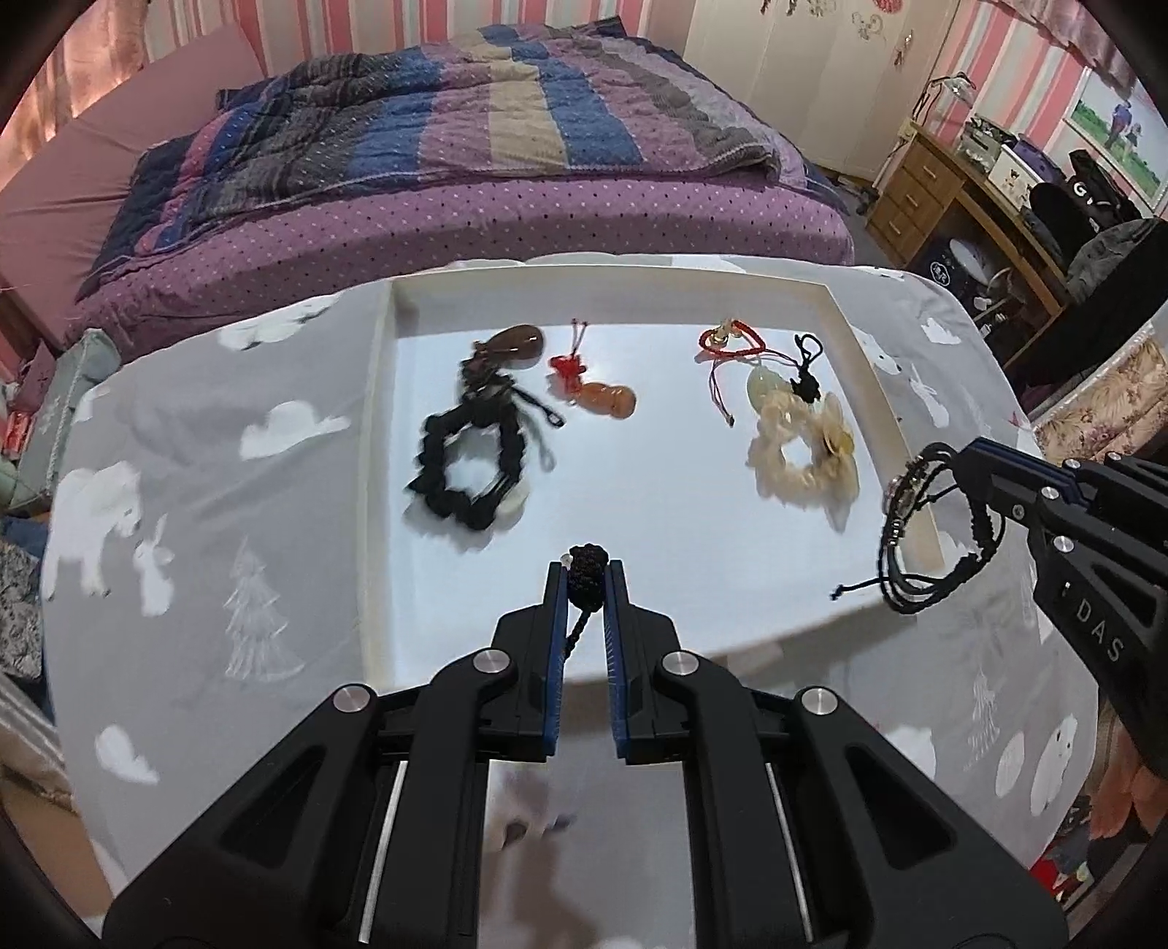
(1) Depth of the white tray from the viewer? In millimeters, please.
Solution: The white tray is at a depth of 233 mm.
(2) Tell me how wide the black scrunchie at pixel (476, 409) is. In millimeters, please.
Solution: The physical width of the black scrunchie at pixel (476, 409) comes out to 53 mm.
(3) The black scrunchie at pixel (476, 409) or the patterned quilt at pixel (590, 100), which one's closer?
Solution: When the patterned quilt and the black scrunchie at pixel (476, 409) are compared by distance to the camera, the closer is the black scrunchie.
